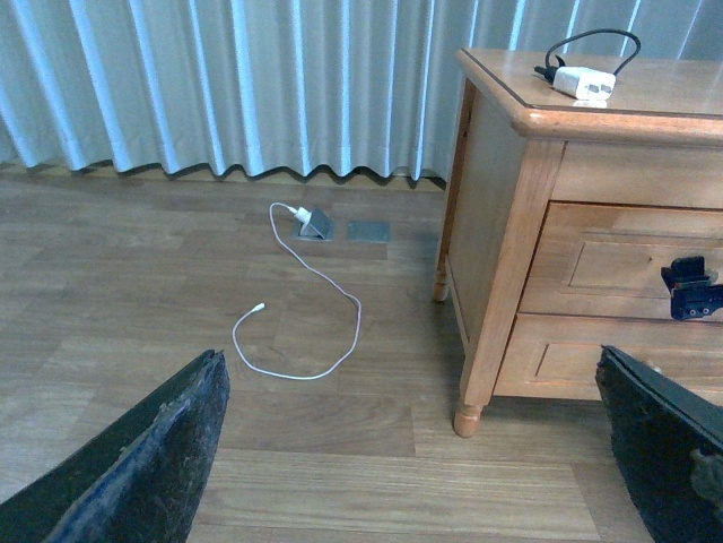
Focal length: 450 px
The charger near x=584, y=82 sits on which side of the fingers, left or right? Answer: right
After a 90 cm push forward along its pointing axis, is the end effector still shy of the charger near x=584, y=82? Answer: no
